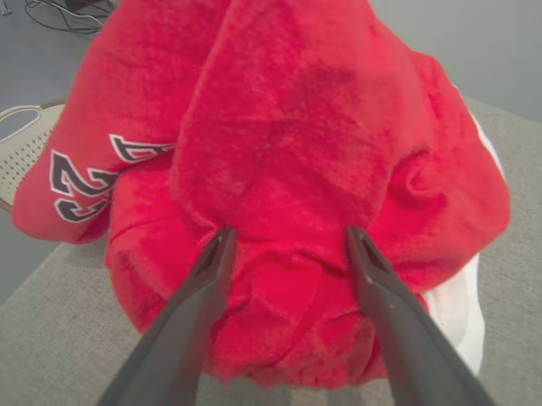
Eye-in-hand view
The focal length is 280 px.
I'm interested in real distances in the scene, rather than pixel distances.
I'm wondering how far the spot at (x=490, y=52) is from the spot at (x=451, y=16). Use a full sentence. Answer: From the spot at (x=451, y=16) to the spot at (x=490, y=52) it is 0.090 m.
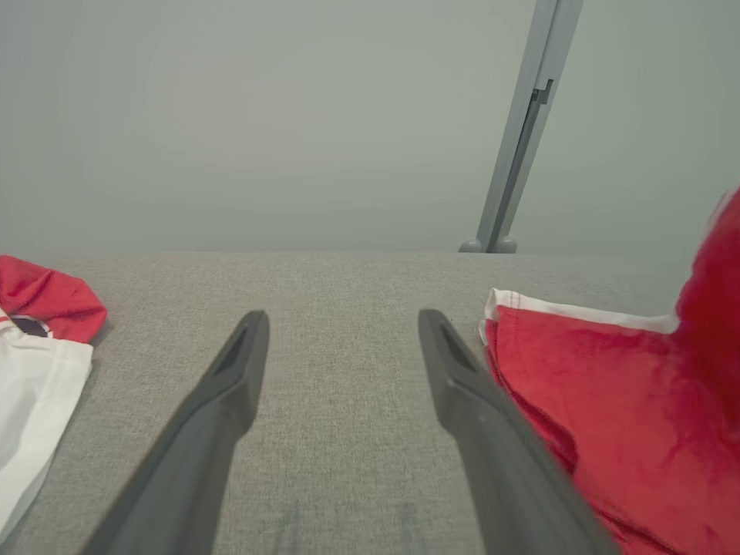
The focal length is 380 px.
I'm wondering how far the spot at (x=297, y=360) is from the spot at (x=644, y=124). Use a full sentence. Answer: From the spot at (x=644, y=124) to the spot at (x=297, y=360) it is 0.703 m.
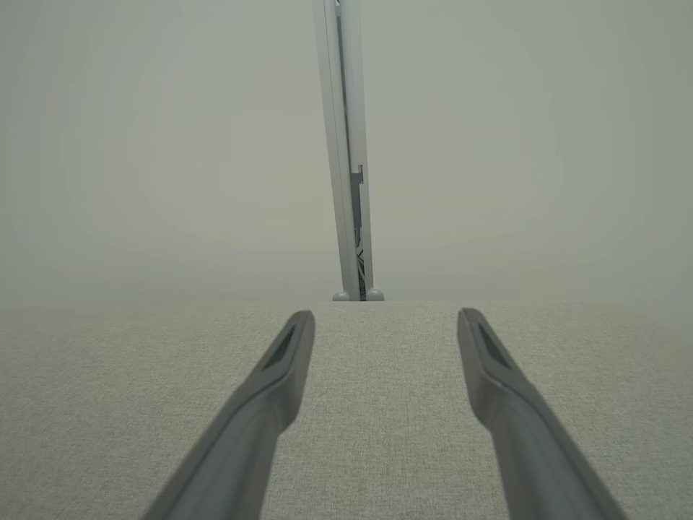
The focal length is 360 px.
I'm wondering how far the spot at (x=524, y=276) is from the spot at (x=522, y=295). Use a full sentence. Answer: From the spot at (x=522, y=295) to the spot at (x=524, y=276) it is 0.045 m.
